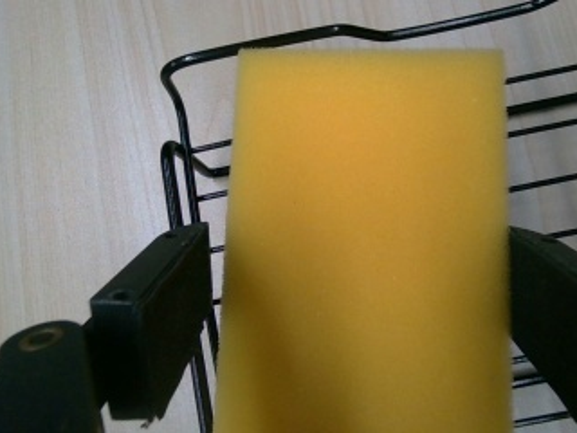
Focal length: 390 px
### Camera distance of the surface at (240, 20)?
0.179 meters

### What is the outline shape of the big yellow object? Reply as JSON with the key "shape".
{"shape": "rectangle"}

### Work out whether the sponge at (368, 224) or the surface at (92, 291) is the more distant one.
the surface at (92, 291)

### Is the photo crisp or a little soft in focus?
A little soft

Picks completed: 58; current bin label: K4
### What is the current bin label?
The current bin label is K4.

### Out of the surface at (525, 318) and the surface at (125, 251), which one is the farther away?
the surface at (125, 251)

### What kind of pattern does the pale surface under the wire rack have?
It has a streaky, wood-like grain.

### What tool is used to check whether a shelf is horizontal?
A spirit level

